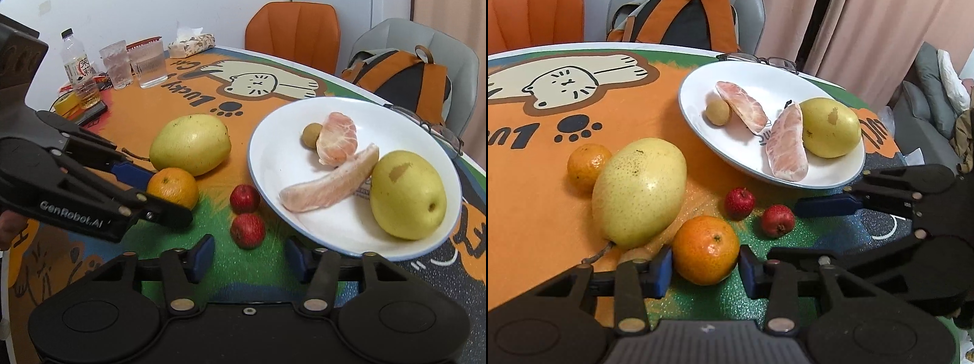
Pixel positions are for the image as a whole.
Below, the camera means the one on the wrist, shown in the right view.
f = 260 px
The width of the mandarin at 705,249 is 3.9 centimetres.
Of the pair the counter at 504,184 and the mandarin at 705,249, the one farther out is the counter.
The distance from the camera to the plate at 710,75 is 27.3 centimetres.
